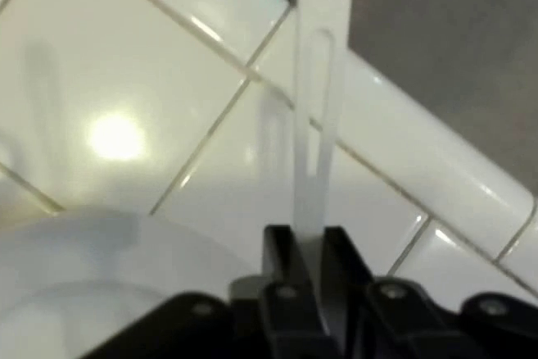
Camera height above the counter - 286 millimetres
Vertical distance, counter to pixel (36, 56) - 0 millimetres
